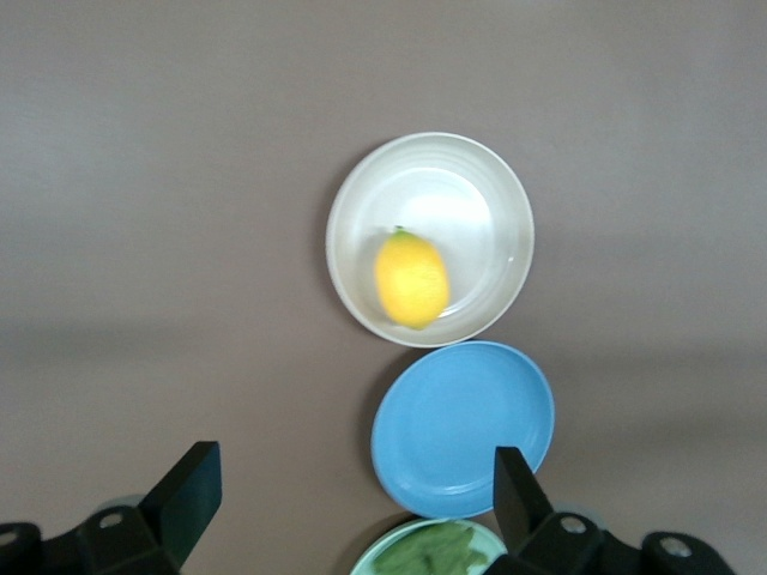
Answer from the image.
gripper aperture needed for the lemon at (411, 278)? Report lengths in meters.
The width across the lemon at (411, 278) works out to 0.076m.
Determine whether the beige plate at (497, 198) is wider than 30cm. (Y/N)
N
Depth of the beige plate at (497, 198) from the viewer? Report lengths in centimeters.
The beige plate at (497, 198) sits 44.3cm from the camera.
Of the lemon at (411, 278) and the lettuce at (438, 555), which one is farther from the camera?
Of the pair the lettuce at (438, 555) and the lemon at (411, 278), the one farther out is the lettuce.
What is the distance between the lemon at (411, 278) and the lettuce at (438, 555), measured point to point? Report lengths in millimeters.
The lemon at (411, 278) and the lettuce at (438, 555) sit about 317mm from each other.
